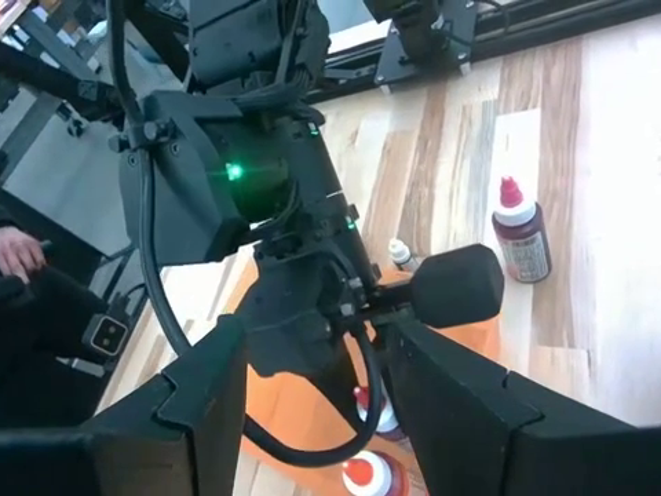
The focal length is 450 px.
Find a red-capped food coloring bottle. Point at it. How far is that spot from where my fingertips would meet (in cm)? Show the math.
Where the fingertips would meet: pixel (316, 326), depth ≈ 10.9 cm
Red-capped food coloring bottle: pixel (517, 218), depth ≈ 32.2 cm
Ahead = object depth - fingertip depth = 32.2 - 10.9 = 21.3 cm
Right of the fingertips ≈ 16.7 cm
Down from the fingertips ≈ -4.2 cm
Distance = √(ahead² + right² + down²) = √(21.3² + 16.7² + (-4.2)²) = 27.4 cm
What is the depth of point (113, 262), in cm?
257.6
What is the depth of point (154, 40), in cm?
70.2
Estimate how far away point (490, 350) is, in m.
0.37
